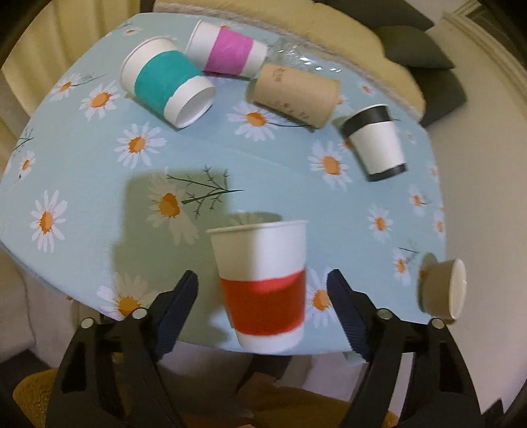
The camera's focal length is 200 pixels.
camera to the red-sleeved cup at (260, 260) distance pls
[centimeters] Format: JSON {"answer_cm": 11.6}
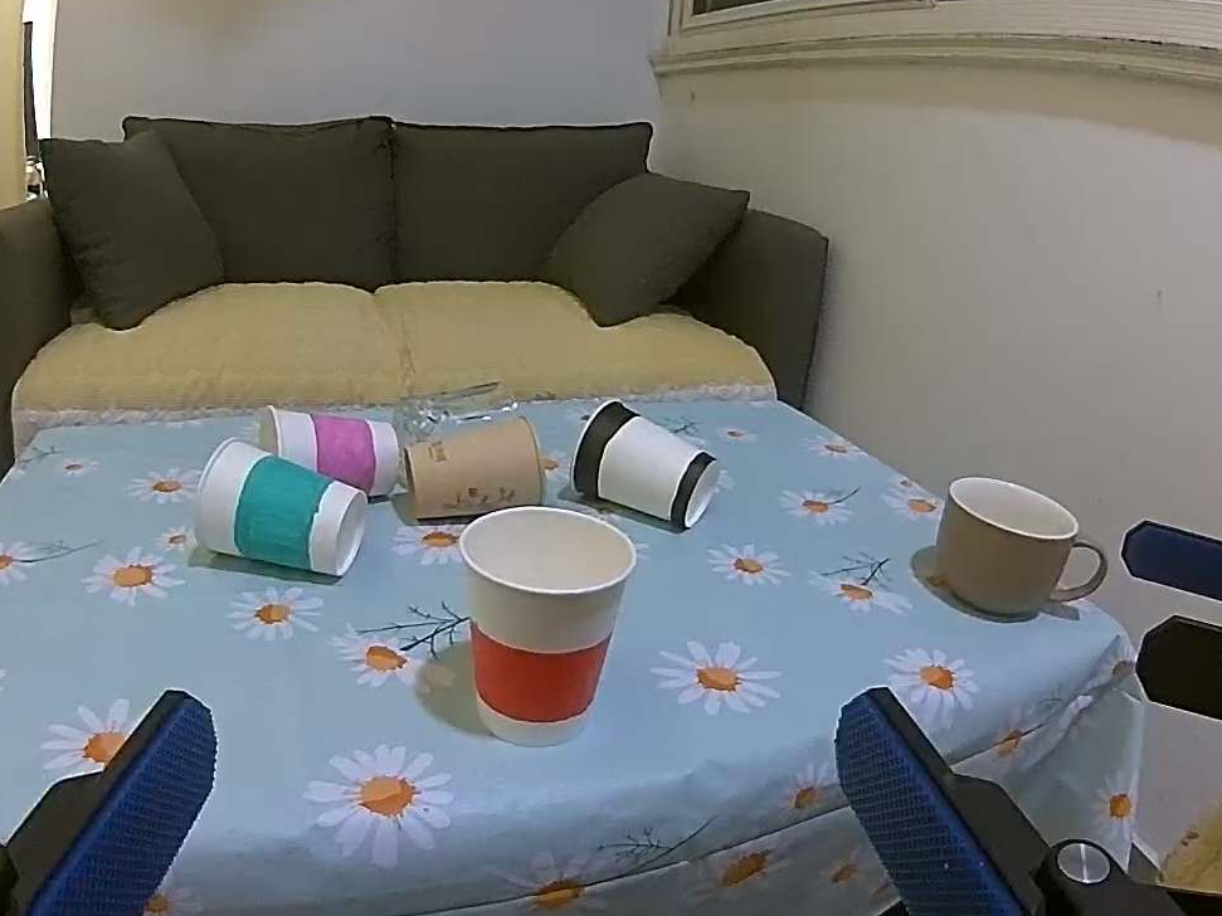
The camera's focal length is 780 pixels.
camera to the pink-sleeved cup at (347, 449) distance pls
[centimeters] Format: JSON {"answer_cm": 52.4}
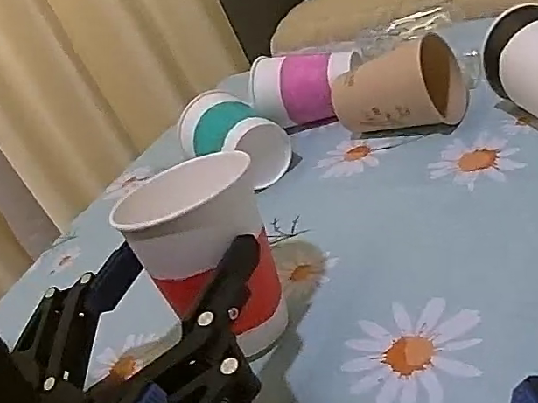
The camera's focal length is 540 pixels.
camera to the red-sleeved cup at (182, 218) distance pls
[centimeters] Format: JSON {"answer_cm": 22.2}
